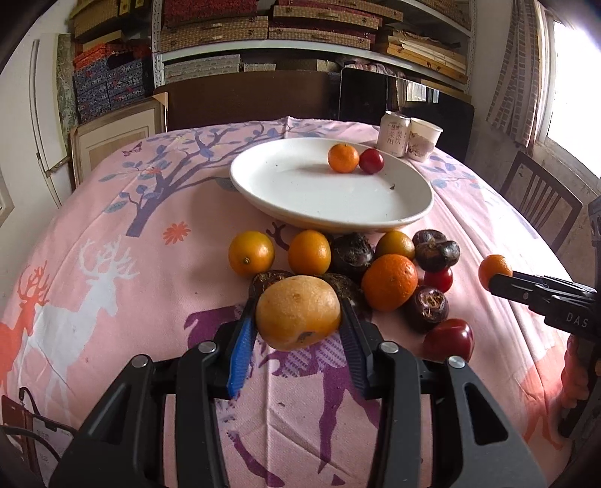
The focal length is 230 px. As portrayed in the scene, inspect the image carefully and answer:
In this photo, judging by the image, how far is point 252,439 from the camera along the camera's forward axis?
0.099 metres

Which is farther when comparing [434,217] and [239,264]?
[434,217]

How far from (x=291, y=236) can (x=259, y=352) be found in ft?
0.389

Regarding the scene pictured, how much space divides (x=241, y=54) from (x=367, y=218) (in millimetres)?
1192

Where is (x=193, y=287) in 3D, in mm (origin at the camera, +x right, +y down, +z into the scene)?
(-86, 33, 177)

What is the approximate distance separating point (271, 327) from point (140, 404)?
0.065m

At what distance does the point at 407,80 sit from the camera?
87.9 centimetres

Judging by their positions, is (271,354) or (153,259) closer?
(271,354)

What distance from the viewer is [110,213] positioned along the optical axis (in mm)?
241

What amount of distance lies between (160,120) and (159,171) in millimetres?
820

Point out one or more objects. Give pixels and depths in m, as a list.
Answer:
- small mandarin [343,158]: 0.303 m
- paper cup [424,139]: 0.382 m
- white plate [301,195]: 0.270 m
- pink tablecloth [112,300]: 0.155 m
- red tomato [371,161]: 0.312 m
- drink can [393,134]: 0.392 m

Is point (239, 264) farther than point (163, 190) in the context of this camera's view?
No

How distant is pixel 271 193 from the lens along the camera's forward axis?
0.886ft

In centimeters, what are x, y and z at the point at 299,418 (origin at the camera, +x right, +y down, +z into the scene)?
(0.2, 10.3, 11.2)

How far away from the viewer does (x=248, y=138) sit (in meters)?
0.437

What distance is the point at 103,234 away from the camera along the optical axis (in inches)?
8.30

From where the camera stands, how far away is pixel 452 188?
1.107 ft

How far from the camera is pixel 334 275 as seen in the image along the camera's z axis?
0.168 metres
